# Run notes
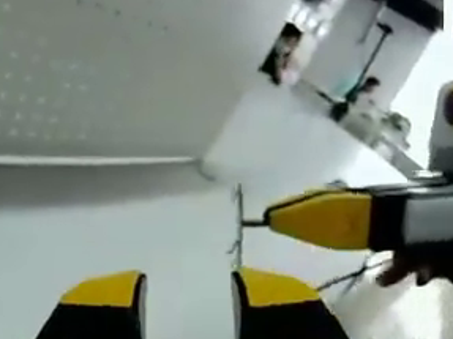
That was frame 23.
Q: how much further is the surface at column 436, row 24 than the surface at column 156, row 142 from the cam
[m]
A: 3.853 meters
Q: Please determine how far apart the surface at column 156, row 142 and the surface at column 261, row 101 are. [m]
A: 0.914 meters
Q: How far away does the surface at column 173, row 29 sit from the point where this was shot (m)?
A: 0.412 meters
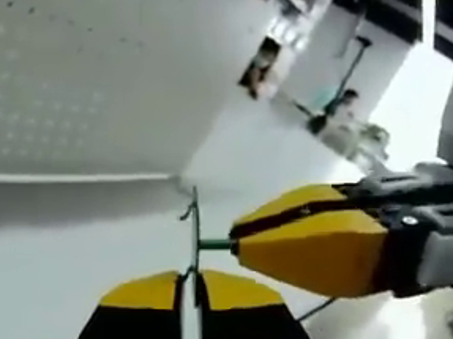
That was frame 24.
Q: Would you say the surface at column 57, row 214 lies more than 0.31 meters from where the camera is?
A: yes
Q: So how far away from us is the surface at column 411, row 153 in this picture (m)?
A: 4.721 meters
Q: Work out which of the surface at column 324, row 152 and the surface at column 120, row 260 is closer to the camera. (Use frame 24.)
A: the surface at column 120, row 260
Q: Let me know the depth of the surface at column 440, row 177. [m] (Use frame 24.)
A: 0.147 meters
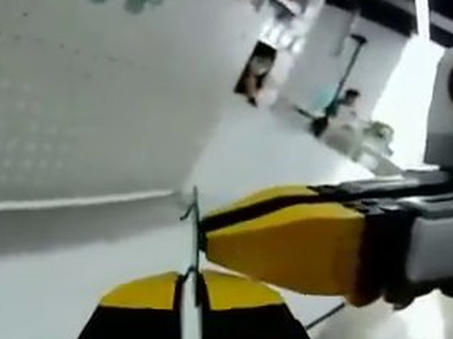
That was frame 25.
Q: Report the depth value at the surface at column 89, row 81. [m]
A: 0.370 meters
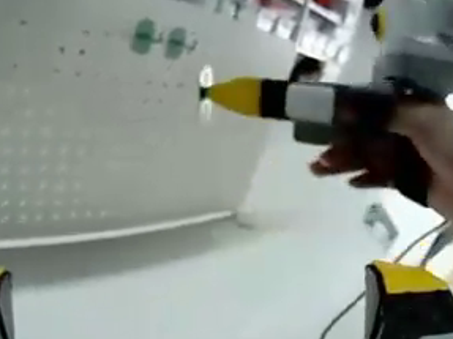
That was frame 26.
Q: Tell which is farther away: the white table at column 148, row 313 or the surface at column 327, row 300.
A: the surface at column 327, row 300
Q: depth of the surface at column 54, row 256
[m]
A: 0.420 meters
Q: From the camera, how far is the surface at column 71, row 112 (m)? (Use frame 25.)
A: 0.378 meters
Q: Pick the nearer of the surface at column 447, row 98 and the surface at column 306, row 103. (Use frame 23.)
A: the surface at column 447, row 98
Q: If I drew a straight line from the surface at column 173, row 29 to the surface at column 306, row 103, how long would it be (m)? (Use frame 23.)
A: 1.748 meters
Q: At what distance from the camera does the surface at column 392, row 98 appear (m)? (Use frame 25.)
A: 4.841 meters
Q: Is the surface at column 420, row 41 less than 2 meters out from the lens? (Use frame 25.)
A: no
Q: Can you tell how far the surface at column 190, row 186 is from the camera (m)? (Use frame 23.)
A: 0.581 meters
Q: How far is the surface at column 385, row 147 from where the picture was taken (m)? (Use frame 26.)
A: 0.221 meters
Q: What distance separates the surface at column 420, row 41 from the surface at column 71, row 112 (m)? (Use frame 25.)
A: 5.810 meters
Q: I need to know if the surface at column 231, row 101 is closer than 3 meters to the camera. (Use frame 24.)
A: yes
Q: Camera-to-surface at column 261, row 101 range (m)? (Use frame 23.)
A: 1.395 meters
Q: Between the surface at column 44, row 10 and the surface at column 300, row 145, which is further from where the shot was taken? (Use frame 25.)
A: the surface at column 300, row 145
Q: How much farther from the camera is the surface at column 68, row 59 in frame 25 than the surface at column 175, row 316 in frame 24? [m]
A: 0.249 meters
